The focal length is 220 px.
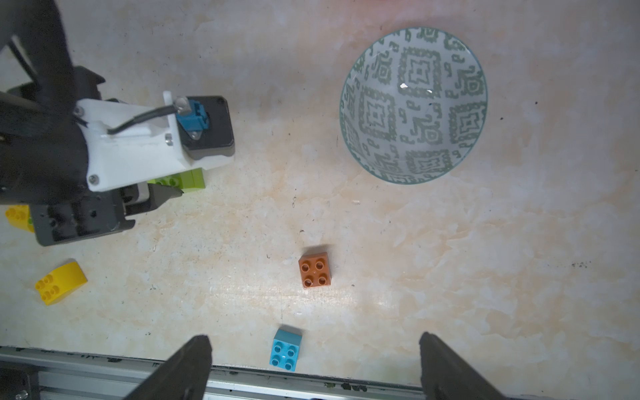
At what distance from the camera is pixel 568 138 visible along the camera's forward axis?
213 millimetres

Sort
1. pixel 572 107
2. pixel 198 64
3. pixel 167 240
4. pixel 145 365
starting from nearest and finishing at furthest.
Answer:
1. pixel 572 107
2. pixel 198 64
3. pixel 167 240
4. pixel 145 365

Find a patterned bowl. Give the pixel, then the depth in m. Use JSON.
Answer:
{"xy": [413, 103], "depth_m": 0.215}

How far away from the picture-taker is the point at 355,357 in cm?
26.9

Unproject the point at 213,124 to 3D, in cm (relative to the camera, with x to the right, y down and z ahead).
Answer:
(-6.5, -5.2, 14.1)

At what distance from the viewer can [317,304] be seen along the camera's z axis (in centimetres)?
27.0

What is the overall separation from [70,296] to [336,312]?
1.267ft

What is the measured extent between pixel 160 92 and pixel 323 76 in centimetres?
19.9

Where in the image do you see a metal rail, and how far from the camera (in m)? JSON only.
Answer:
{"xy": [103, 367], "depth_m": 0.321}

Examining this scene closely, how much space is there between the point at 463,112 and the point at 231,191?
249 millimetres

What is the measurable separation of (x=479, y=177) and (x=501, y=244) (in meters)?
0.069

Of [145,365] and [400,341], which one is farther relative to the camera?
[145,365]

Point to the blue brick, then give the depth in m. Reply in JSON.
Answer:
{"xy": [286, 349], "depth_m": 0.261}

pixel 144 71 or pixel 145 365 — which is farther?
pixel 145 365

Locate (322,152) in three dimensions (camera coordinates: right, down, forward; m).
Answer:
(0.007, -0.062, 0.250)

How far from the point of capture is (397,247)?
0.248 m

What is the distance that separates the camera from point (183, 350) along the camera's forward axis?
80 mm

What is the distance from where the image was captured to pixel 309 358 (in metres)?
0.279

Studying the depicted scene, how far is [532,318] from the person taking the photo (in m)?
0.234

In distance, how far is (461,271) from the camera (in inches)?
9.45
